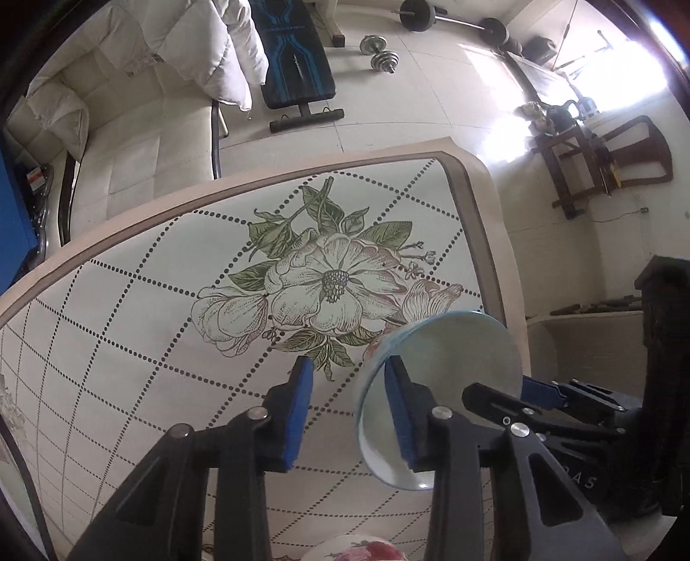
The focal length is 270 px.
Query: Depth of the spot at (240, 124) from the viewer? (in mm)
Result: ~837 millimeters.
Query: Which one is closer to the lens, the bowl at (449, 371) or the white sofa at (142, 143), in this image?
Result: The bowl.
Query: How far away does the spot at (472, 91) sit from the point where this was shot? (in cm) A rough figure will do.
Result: ~109 centimeters.
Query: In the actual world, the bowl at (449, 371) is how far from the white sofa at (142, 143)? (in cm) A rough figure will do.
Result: ~71 centimeters.
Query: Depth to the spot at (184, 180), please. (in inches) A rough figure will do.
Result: ~16 inches.
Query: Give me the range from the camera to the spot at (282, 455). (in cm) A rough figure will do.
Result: ~7 centimeters.
